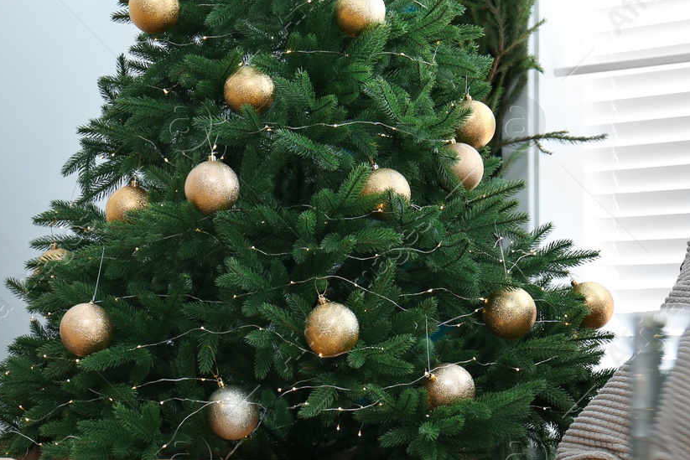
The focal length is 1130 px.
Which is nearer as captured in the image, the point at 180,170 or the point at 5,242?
the point at 180,170

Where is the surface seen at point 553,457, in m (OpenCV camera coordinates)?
(0.41, 0.45, 2.19)

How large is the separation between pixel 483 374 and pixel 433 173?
391 mm

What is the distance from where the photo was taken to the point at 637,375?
43 centimetres

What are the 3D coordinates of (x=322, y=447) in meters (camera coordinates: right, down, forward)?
(-0.04, 0.40, 2.07)

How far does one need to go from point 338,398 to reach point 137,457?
1.13 feet

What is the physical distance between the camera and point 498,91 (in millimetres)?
2798

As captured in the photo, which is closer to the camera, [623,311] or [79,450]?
[79,450]

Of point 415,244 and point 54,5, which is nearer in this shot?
point 415,244

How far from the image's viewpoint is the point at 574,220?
312 centimetres

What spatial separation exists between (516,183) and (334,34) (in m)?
0.52

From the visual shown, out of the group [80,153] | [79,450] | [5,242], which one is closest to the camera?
[79,450]

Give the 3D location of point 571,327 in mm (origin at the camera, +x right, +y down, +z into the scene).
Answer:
(430, 185, 2131)

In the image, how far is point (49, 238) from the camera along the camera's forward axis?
230 cm

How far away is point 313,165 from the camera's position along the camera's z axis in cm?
207

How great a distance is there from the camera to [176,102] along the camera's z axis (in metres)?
2.13

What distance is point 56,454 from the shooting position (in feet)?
5.98

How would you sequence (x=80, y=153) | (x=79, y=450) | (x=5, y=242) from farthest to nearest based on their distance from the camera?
(x=5, y=242)
(x=80, y=153)
(x=79, y=450)

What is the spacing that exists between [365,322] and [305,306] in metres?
0.10

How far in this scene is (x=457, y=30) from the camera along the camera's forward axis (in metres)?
2.24

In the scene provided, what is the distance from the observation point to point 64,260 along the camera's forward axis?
203cm

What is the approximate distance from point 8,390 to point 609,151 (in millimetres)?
1736

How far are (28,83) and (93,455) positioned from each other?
4.88 ft
